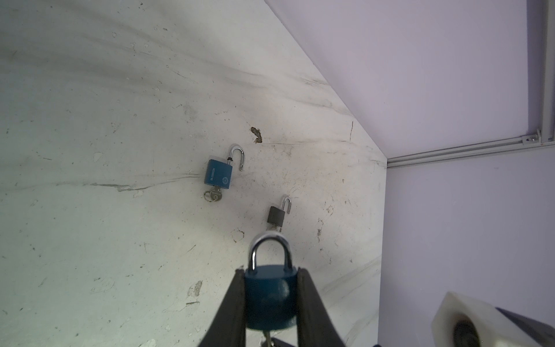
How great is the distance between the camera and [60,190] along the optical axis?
19.5 cm

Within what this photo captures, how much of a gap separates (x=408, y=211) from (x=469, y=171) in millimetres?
211

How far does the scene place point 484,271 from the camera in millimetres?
518

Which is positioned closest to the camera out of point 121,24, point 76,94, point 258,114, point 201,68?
point 76,94

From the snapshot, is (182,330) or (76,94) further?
(182,330)

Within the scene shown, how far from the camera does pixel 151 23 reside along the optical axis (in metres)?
0.269

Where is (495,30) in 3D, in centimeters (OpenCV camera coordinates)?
(43.4, -25.5, 37.9)

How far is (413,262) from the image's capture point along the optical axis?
2.075 ft

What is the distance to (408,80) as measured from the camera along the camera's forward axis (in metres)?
0.512

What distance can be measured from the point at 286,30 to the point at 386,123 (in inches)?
17.03

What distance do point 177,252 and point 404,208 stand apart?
76.3 centimetres

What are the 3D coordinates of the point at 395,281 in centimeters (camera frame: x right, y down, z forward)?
(40.9, 34.2, 64.6)

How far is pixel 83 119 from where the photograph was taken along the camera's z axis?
0.212 meters

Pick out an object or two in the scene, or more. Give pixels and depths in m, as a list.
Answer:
- table (120,120): 0.233 m
- open blue padlock (219,177): 0.291 m
- smaller dark padlock (276,215): 0.359 m

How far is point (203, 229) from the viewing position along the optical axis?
0.281 m

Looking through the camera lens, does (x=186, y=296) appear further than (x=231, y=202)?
No

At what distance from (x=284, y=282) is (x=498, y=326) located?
9.6cm

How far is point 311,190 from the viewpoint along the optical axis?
0.449m
